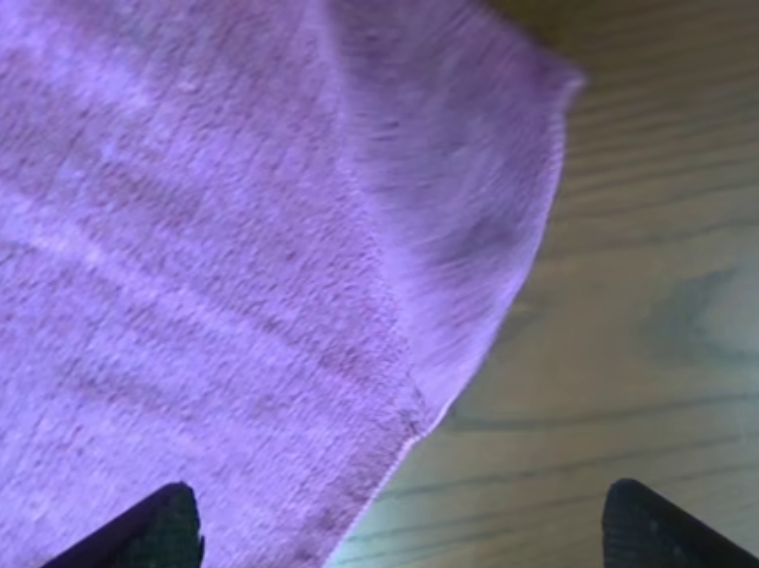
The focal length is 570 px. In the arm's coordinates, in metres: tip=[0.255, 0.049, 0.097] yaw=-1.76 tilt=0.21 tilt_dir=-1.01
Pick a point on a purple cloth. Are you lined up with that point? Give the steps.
Purple cloth: pixel (193, 201)
Going straight down, the gripper lands at: (346, 325)
Error right in the image ≈ -0.047 m
Error up in the image ≈ 0.044 m
Image right, in the arm's axes = (cos(yaw), sin(yaw)) = (cos(-1.76), sin(-1.76)) = (-0.188, -0.982)
Image up, in the arm's axes = (-sin(yaw), cos(yaw)) = (0.982, -0.188)
Move = error right × image right + error up × image up = -0.047 × (-0.188, -0.982) + 0.044 × (0.982, -0.188) = (0.052, 0.038) m
New position = tip + move = (0.255, 0.049) + (0.052, 0.038) = (0.307, 0.087) m
Length of the move = √(0.052² + 0.038²) = 0.064 m
Lined up (within 0.02 m)? 0.064 ≥ 0.02, so no
